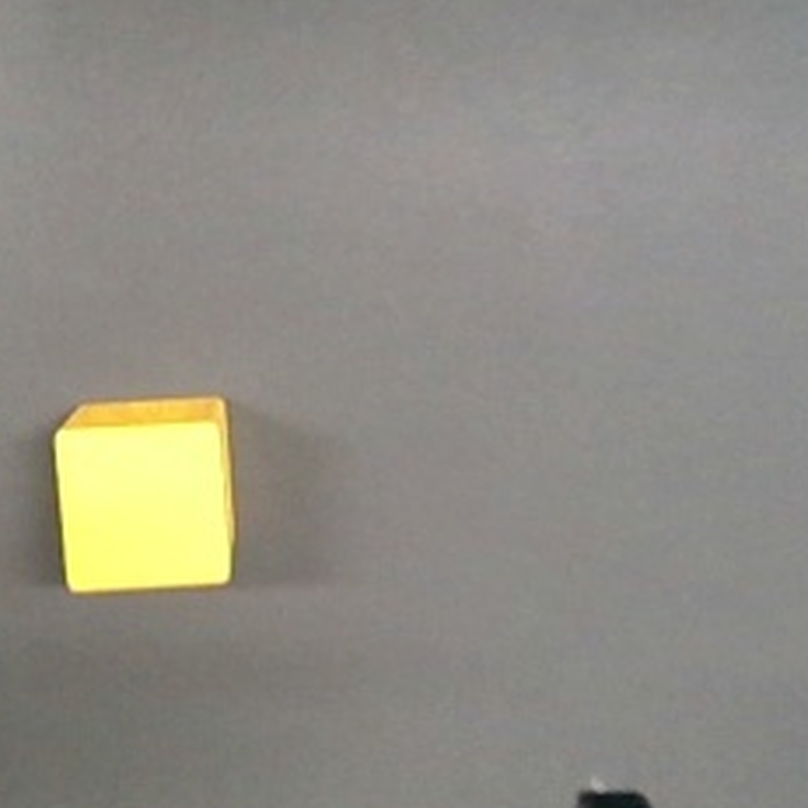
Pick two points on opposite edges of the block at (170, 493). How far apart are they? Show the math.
Actual size ≈ 5.1 cm
Endpoints: (62, 499), (233, 490)
Apparent size = √((233 − 62)² + (499 − 490)²) = 171 px
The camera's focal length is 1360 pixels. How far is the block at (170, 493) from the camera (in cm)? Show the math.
Depth = focal length × actual size / apparent size = 1360 × 5.1 / 171 = 40.6 cm
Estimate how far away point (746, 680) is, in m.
0.460
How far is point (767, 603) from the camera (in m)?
0.457
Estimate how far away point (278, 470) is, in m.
0.453
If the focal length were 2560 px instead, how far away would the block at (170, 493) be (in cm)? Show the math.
Depth = focal length × actual size / apparent size = 2560 × 5.1 / 171 = 76.4 cm
